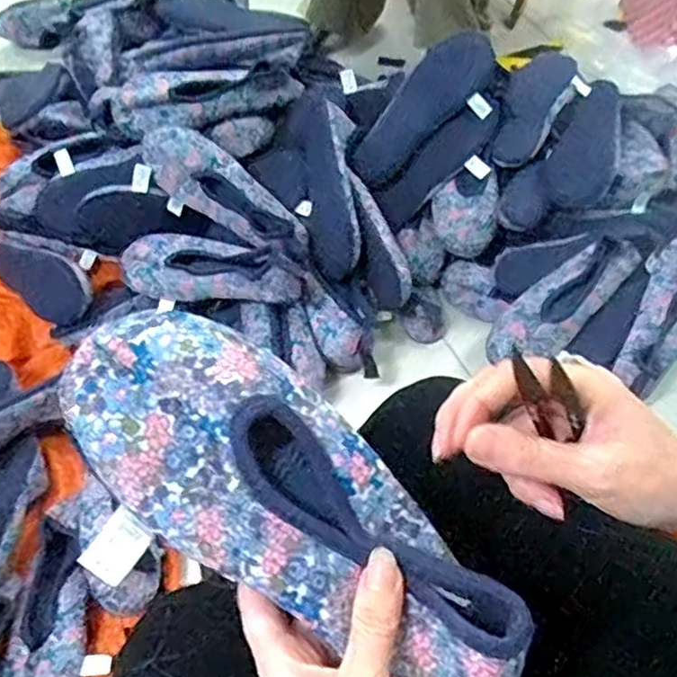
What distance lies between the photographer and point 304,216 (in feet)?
3.33

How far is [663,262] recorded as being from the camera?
92.5cm

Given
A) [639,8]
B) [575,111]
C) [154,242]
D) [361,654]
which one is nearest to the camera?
[361,654]

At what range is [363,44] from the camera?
1.42 m

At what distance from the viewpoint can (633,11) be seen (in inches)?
58.81

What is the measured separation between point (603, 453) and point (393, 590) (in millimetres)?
112

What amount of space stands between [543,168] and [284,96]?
0.41 metres

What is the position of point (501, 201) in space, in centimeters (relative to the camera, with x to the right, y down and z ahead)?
(24.0, -20.1, 99.7)

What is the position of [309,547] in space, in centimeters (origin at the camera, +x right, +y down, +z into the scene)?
(-1.3, 9.6, 31.0)

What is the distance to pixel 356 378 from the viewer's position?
975 mm

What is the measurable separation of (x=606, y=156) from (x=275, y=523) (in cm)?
90.5

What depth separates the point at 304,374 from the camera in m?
0.93

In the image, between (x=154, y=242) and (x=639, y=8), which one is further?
(x=639, y=8)

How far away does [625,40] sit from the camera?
4.871ft

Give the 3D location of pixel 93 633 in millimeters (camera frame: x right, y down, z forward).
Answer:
(-285, 342, 789)

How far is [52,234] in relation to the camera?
3.487 ft

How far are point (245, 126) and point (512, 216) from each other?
42.0 cm

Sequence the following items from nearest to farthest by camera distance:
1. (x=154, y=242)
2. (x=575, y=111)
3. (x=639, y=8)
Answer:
(x=154, y=242) → (x=575, y=111) → (x=639, y=8)

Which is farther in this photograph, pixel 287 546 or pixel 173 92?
pixel 173 92

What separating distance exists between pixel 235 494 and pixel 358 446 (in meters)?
0.06

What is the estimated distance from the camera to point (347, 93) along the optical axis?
42.25 inches

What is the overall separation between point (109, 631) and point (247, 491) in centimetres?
60.4

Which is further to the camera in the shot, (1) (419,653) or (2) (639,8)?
(2) (639,8)
